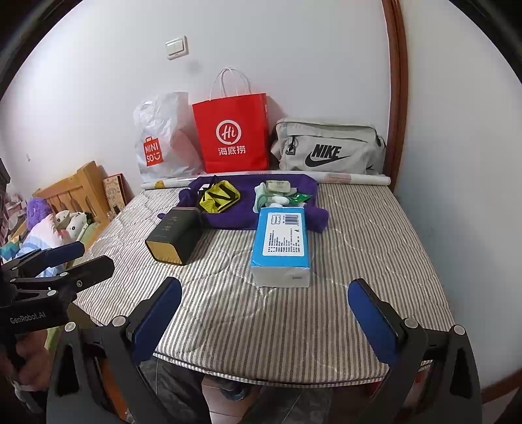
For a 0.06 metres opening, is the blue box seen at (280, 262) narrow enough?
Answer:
nope
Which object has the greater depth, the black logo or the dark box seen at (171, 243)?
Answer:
black logo
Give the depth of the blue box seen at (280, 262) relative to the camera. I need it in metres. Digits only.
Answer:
0.29
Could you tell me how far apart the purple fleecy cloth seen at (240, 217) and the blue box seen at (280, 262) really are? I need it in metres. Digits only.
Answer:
0.18
